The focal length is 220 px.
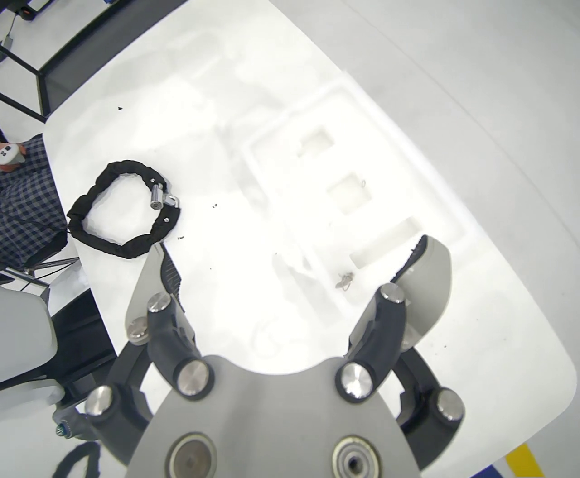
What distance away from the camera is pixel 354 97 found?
0.31m

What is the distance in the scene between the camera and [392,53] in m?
1.01

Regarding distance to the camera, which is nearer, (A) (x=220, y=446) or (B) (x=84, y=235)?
(A) (x=220, y=446)

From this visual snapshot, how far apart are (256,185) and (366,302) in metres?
0.24

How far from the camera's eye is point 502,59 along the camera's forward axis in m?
0.90

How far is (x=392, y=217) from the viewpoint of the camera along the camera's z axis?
11.34 inches

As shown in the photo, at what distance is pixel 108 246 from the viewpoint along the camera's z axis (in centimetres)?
36.5

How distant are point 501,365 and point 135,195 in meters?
0.64

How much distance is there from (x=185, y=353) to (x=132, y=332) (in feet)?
0.10

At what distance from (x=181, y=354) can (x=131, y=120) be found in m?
0.52

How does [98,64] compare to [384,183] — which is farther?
[98,64]

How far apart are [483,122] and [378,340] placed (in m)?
1.28

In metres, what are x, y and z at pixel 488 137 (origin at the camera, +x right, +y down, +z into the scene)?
(0.886, -0.402, 0.869)

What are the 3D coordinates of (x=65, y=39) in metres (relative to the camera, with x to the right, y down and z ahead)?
(-0.999, -0.876, 0.851)

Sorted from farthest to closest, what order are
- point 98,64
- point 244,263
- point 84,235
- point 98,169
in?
point 98,64 → point 98,169 → point 84,235 → point 244,263

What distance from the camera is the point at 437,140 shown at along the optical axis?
0.91 meters

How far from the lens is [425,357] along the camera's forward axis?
0.932ft

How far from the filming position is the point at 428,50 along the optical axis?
0.98 metres

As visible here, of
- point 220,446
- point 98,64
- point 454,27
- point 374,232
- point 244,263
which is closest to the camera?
point 220,446

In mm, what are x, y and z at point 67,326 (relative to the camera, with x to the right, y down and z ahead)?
(-691, 305, 639)

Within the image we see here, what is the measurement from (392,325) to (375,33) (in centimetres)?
149.8

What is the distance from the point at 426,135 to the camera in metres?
0.92

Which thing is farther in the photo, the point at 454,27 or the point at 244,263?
the point at 454,27
